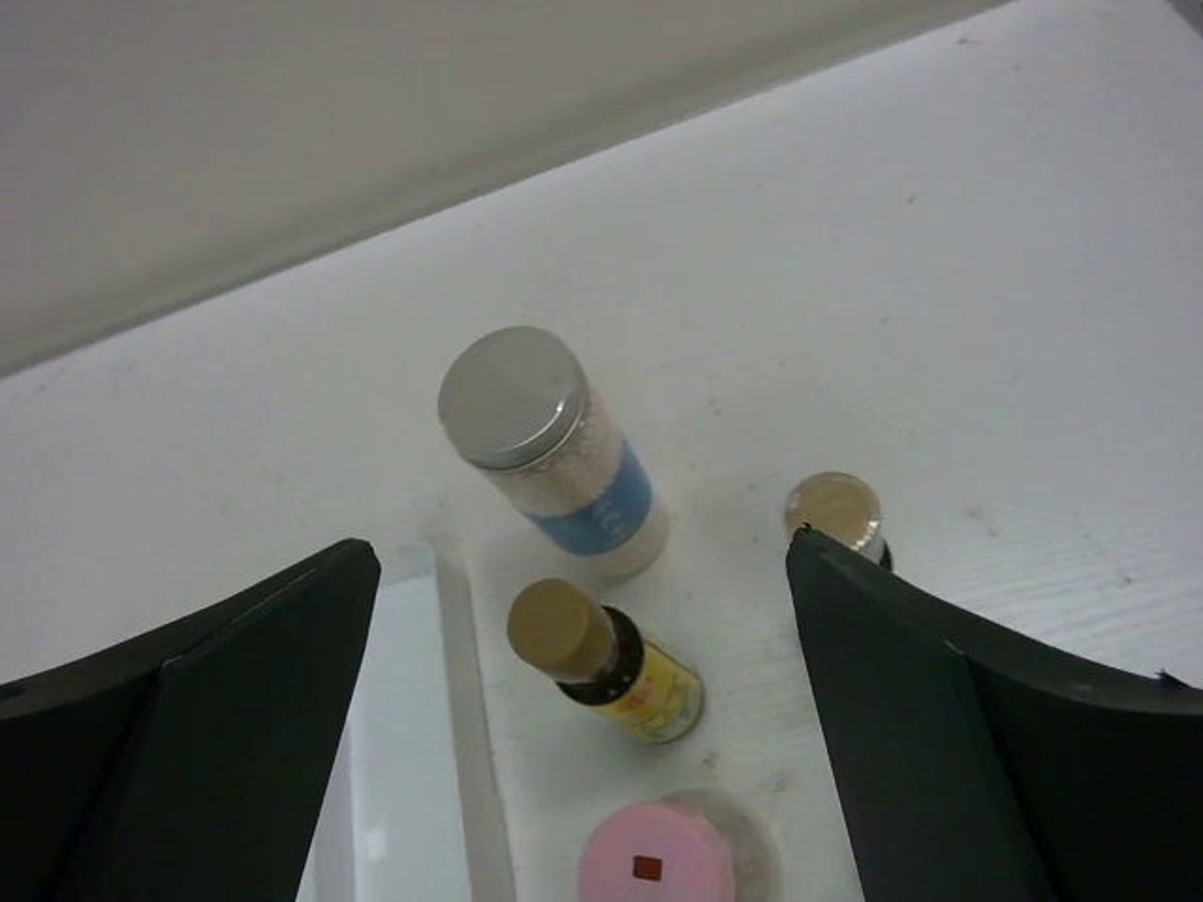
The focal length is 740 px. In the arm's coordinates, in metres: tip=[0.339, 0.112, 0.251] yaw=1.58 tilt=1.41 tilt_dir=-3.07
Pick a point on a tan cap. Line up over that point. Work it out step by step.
Tan cap: pixel (561, 634)
Where the gripper would land: (759, 737)
Gap right in the picture ~ -0.038 m
Gap up in the picture ~ 0.010 m
Picture right, in the arm's axes = (cos(yaw), sin(yaw)) = (cos(1.58), sin(1.58)) = (-0.009, 1.000)
Picture up, in the arm's axes = (-sin(yaw), cos(yaw)) = (-1.000, -0.009)
Move = gap right * picture right + gap up * picture up = -0.038 * (-0.009, 1.000) + 0.010 * (-1.000, -0.009) = (-0.010, -0.038) m
New position = tip + move = (0.339, 0.112) + (-0.010, -0.038) = (0.329, 0.074) m
Length of the move = sqrt((-0.010)**2 + (-0.038)**2) = 0.039 m
Lined up already (within 0.02 m)? 0.039 >= 0.02, so no
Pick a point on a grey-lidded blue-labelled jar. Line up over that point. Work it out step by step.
Grey-lidded blue-labelled jar: pixel (523, 418)
Where the gripper would land: (759, 737)
Gap right in the picture ~ -0.053 m
Gap up in the picture ~ 0.092 m
Picture right, in the arm's axes = (cos(yaw), sin(yaw)) = (cos(1.58), sin(1.58)) = (-0.009, 1.000)
Picture up, in the arm's axes = (-sin(yaw), cos(yaw)) = (-1.000, -0.009)
Move = gap right * picture right + gap up * picture up = -0.053 * (-0.009, 1.000) + 0.092 * (-1.000, -0.009) = (-0.092, -0.054) m
New position = tip + move = (0.339, 0.112) + (-0.092, -0.054) = (0.247, 0.058) m
Length of the move = sqrt((-0.092)**2 + (-0.054)**2) = 0.107 m
Lined up already (within 0.02 m)? 0.107 >= 0.02, so no
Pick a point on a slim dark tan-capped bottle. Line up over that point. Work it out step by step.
Slim dark tan-capped bottle: pixel (604, 662)
Where the gripper would land: (759, 737)
Gap right in the picture ~ -0.032 m
Gap up in the picture ~ 0.007 m
Picture right, in the arm's axes = (cos(yaw), sin(yaw)) = (cos(1.58), sin(1.58)) = (-0.009, 1.000)
Picture up, in the arm's axes = (-sin(yaw), cos(yaw)) = (-1.000, -0.009)
Move = gap right * picture right + gap up * picture up = -0.032 * (-0.009, 1.000) + 0.007 * (-1.000, -0.009) = (-0.007, -0.032) m
New position = tip + move = (0.339, 0.112) + (-0.007, -0.032) = (0.332, 0.080) m
Length of the move = sqrt((-0.007)**2 + (-0.032)**2) = 0.033 m
Lined up already (within 0.02 m)? 0.033 >= 0.02, so no
